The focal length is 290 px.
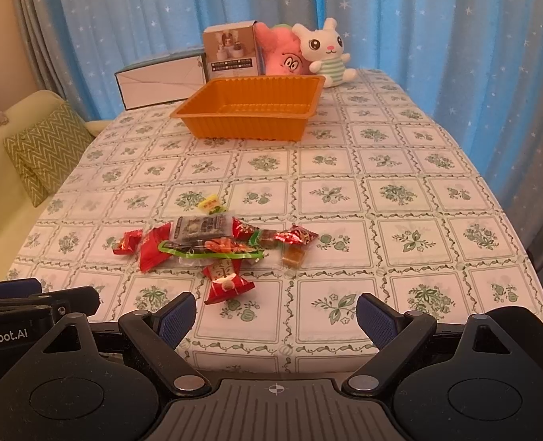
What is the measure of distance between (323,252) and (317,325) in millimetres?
93

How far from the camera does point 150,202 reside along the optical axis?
1.472ft

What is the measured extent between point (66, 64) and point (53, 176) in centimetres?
63.3

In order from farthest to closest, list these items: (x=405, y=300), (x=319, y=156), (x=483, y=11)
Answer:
(x=483, y=11) > (x=319, y=156) > (x=405, y=300)

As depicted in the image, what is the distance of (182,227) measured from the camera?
1.208 feet

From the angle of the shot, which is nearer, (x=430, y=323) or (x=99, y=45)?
(x=430, y=323)

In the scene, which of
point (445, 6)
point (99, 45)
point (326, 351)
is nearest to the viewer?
point (326, 351)

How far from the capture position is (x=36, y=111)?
1058 mm

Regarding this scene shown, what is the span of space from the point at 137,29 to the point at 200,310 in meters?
1.219

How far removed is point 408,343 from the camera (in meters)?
0.070

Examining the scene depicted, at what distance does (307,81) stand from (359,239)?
0.410 meters

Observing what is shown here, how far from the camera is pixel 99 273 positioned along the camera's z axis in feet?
1.152

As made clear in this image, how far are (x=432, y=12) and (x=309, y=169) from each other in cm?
76.5

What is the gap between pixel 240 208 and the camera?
0.412 meters

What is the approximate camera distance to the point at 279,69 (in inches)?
27.65

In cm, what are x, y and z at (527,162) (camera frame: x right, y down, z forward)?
(103.3, -24.1, 85.1)

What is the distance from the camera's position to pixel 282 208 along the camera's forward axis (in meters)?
0.403

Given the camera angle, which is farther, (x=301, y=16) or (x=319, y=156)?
(x=301, y=16)

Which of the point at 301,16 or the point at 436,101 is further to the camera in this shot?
the point at 436,101

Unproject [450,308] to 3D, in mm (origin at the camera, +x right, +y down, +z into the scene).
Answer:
(189, 92, 264)

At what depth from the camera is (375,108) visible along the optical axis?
1.981ft

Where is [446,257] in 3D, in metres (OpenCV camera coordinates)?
(0.210, 0.043, 0.311)

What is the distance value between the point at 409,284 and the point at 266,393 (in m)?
0.286
